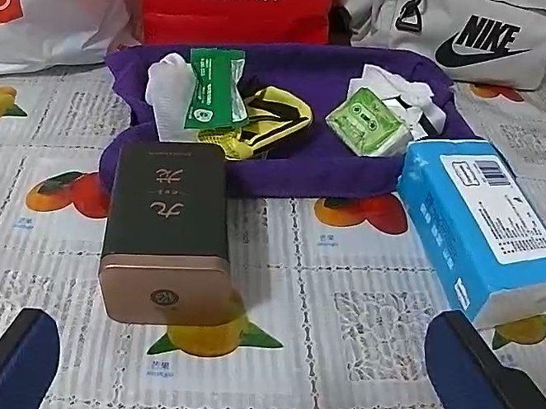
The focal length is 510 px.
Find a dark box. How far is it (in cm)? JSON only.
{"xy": [164, 232], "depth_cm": 31.2}
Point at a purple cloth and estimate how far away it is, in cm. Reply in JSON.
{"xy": [317, 175], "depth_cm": 41.6}
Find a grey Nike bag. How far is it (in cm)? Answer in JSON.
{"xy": [465, 10], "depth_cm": 56.0}
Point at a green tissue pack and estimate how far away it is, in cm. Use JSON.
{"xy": [366, 121], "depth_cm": 46.5}
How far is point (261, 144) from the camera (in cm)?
42.9
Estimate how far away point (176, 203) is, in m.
0.331
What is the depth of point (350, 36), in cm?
67.0
